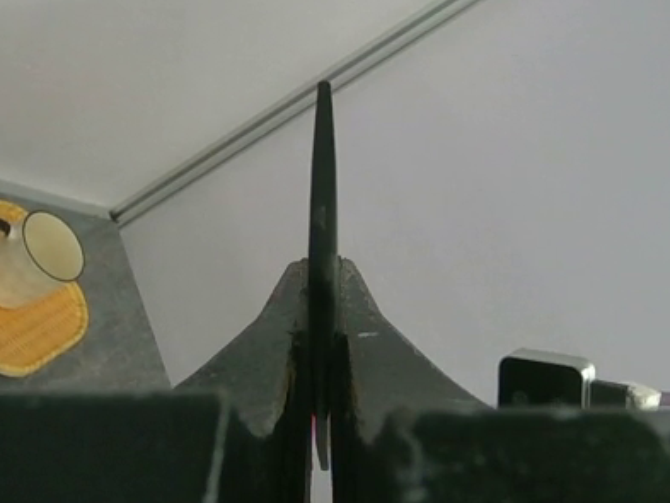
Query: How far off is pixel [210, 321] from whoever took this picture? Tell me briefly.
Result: The depth of pixel [210, 321] is 1020 millimetres.
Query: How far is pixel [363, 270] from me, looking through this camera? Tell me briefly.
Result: The depth of pixel [363, 270] is 948 millimetres.
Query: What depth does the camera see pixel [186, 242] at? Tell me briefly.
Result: Along the camera's viewing axis, pixel [186, 242] is 1057 millimetres out.
